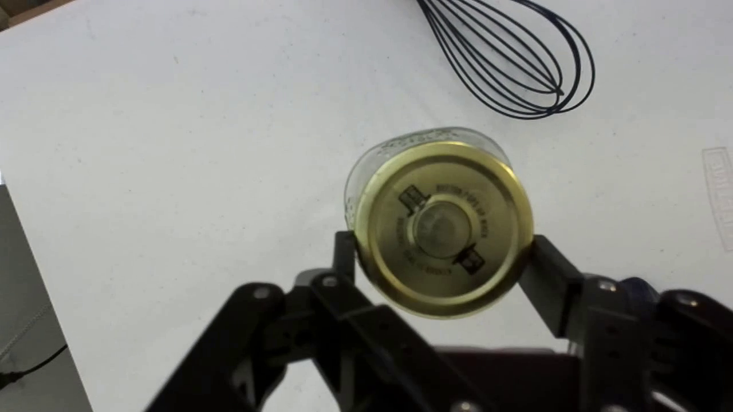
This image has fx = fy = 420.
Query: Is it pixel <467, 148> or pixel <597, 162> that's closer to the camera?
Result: pixel <467, 148>
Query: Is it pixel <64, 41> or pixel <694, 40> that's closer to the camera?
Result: pixel <694, 40>
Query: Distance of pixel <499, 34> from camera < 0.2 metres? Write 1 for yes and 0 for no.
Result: 0
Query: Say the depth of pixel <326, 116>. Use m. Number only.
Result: 0.327
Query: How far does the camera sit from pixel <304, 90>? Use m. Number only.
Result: 0.326
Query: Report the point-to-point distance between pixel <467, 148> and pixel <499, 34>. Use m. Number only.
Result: 0.204
